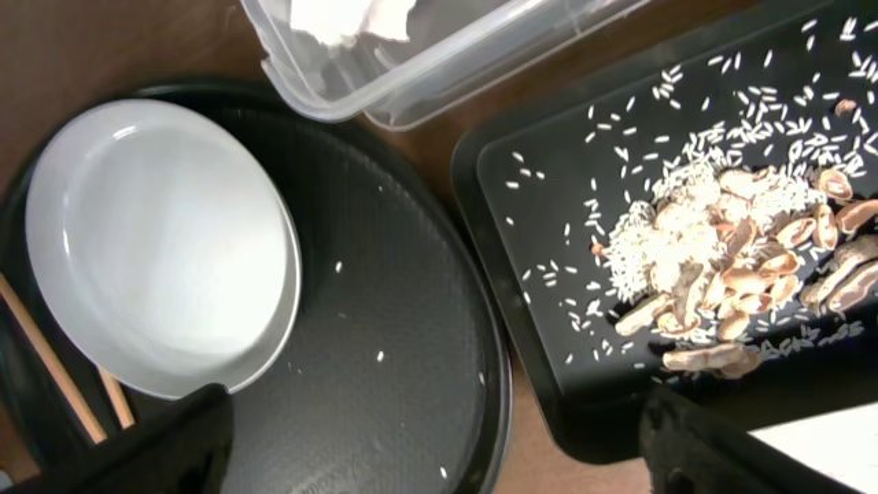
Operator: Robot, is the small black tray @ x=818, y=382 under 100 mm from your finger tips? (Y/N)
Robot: N.
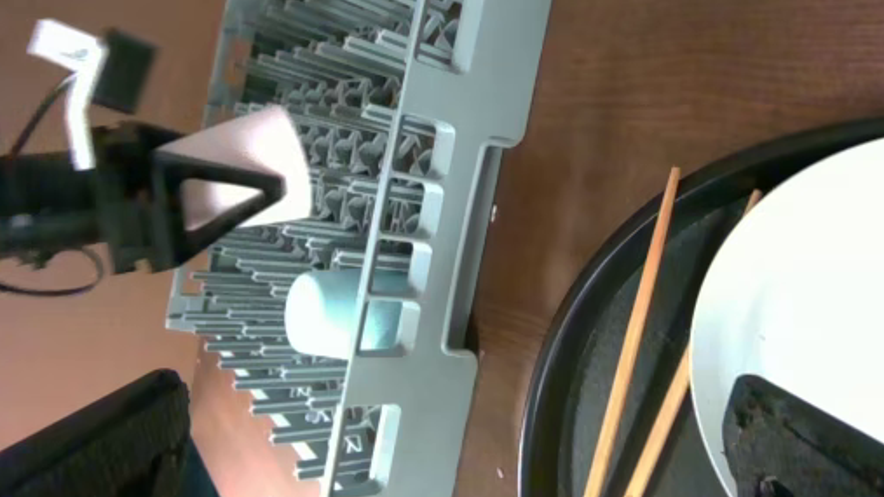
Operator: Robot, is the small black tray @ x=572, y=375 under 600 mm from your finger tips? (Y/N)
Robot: Y.
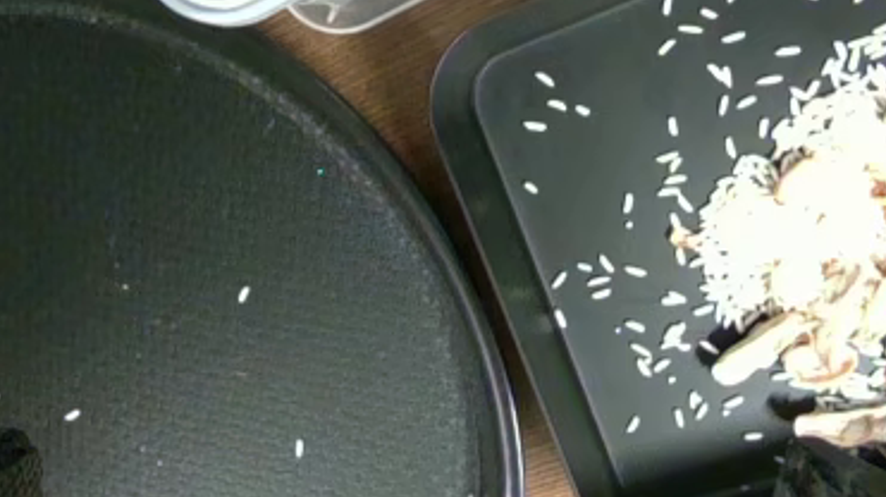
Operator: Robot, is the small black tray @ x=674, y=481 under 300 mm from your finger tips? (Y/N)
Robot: Y.
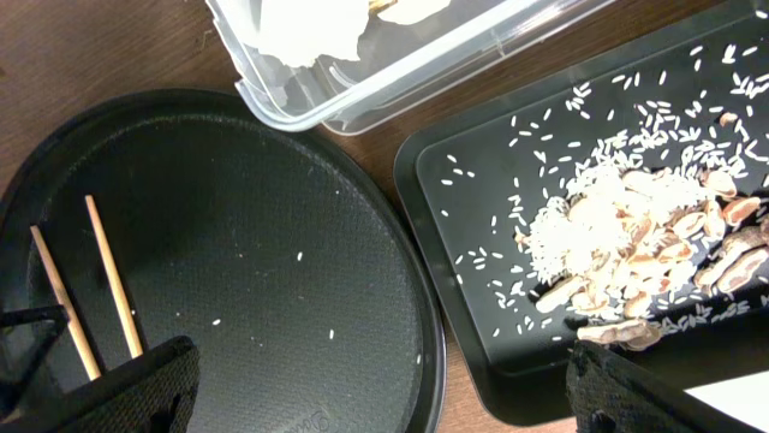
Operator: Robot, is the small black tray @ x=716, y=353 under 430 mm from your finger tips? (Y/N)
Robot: Y.
